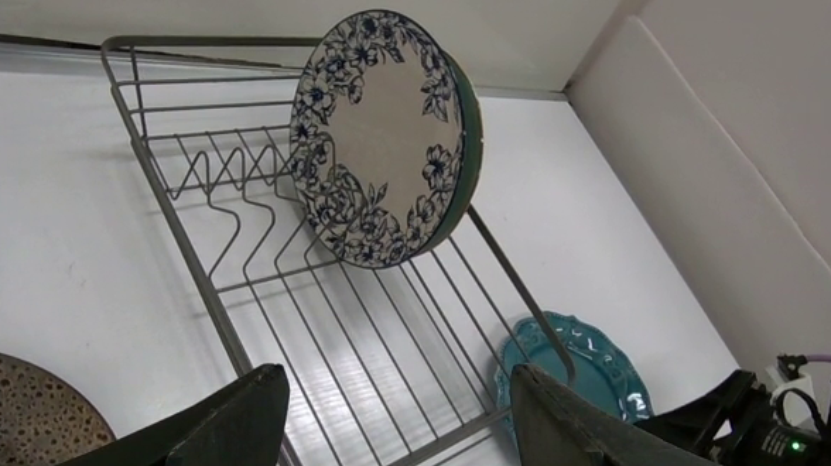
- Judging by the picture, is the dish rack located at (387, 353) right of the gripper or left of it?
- left
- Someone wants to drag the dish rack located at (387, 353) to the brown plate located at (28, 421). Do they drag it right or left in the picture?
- left
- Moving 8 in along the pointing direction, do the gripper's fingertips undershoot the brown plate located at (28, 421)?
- no
